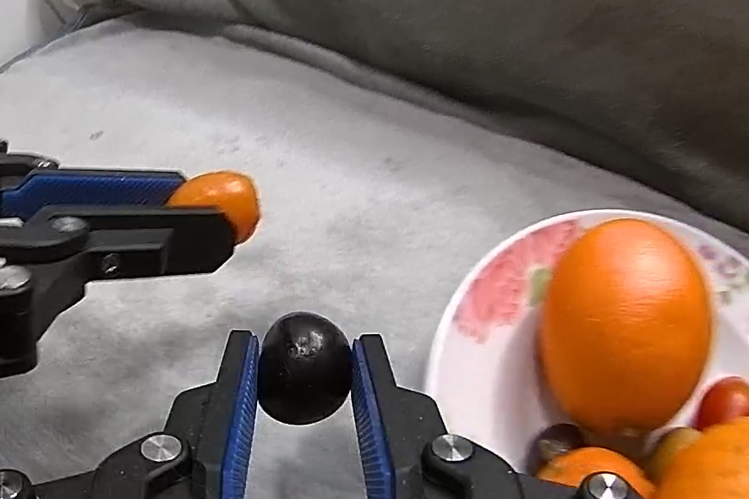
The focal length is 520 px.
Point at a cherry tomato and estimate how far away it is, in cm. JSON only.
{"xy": [727, 403], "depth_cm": 13.0}
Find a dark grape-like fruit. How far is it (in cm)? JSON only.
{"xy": [555, 440], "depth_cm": 14.2}
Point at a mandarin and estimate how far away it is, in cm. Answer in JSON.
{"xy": [221, 201], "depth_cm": 14.7}
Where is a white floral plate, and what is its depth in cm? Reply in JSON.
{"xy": [489, 293], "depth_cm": 18.0}
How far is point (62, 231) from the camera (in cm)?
10.4
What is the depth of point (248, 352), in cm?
11.2
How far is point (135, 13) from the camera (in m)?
0.434
